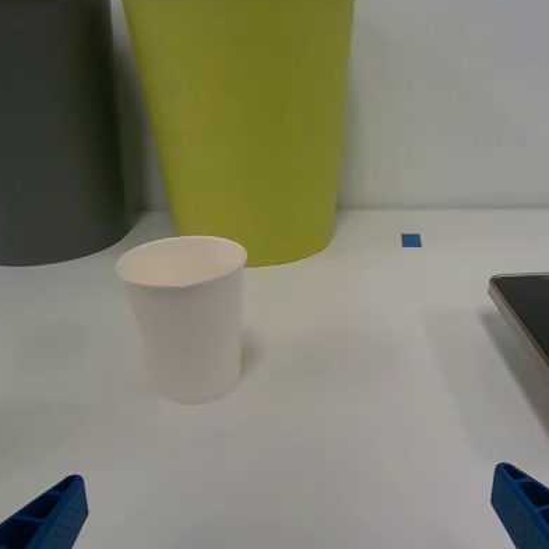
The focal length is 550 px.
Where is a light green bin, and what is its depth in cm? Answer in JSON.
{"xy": [250, 118], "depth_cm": 43.4}
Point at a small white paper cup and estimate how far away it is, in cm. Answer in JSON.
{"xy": [187, 319], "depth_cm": 28.8}
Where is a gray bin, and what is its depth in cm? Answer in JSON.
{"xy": [34, 130], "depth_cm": 46.4}
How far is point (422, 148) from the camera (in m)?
0.604
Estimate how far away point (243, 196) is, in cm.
46.9
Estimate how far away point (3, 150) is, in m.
0.465
